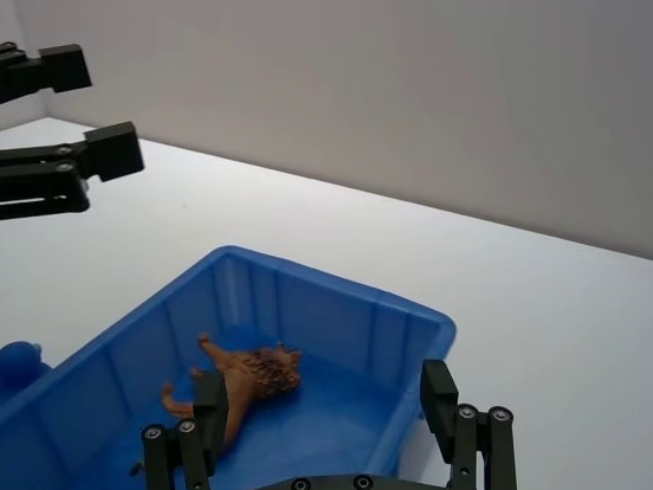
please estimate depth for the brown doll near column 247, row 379 28.9 cm.
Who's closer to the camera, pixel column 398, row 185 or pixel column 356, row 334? Pixel column 356, row 334.
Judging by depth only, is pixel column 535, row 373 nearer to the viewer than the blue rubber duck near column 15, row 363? No.
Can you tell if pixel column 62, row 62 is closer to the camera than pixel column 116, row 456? Yes.
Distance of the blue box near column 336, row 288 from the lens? 30.7 cm.
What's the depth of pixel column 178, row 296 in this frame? 30.2 cm.
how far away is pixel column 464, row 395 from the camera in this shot 32.0 cm.
